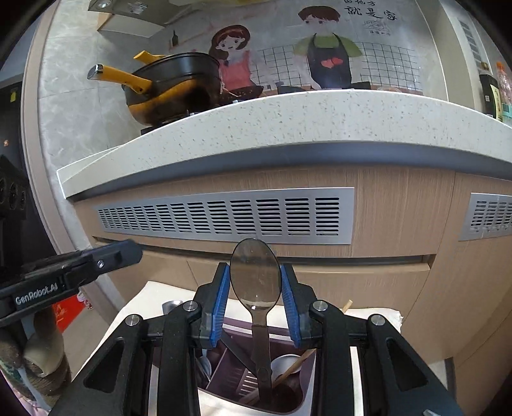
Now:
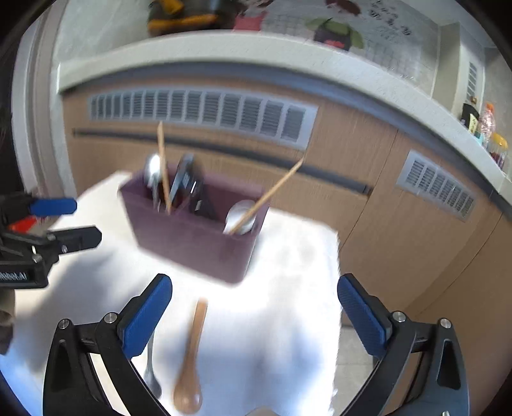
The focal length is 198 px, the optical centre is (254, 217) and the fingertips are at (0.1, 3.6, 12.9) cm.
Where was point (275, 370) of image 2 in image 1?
out of view
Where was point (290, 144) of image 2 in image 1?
[330, 240]
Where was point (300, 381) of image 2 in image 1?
out of view
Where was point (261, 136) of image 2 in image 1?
[291, 238]
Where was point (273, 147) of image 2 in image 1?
[310, 247]
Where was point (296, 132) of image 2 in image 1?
[334, 223]
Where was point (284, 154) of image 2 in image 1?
[325, 252]
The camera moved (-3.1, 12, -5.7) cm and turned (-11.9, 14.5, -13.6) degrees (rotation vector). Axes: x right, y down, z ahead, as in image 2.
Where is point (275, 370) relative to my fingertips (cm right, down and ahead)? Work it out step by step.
In image 1: out of view, so can't triangulate
Depth by eye ≈ 16.4 cm
Right of the camera ≈ 2.2 cm
Down from the camera ≈ 16.5 cm
Offset = (right, down, depth) − fingertips = (2.2, 16.5, 16.4) − (0.1, 3.6, 12.9) = (2.1, 12.9, 3.5) cm
Between the fingers? no
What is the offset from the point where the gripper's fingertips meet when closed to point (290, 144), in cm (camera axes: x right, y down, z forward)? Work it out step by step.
In image 1: (330, 240)
Lens distortion: too large to triangulate
Depth by eye ≈ 32.4 cm
Right of the camera ≈ 6.2 cm
Down from the camera ≈ -12.7 cm
Offset = (right, down, depth) − fingertips = (6.2, -12.7, 32.4) − (0.1, 3.6, 12.9) = (6.1, -16.3, 19.5) cm
Between the fingers? no
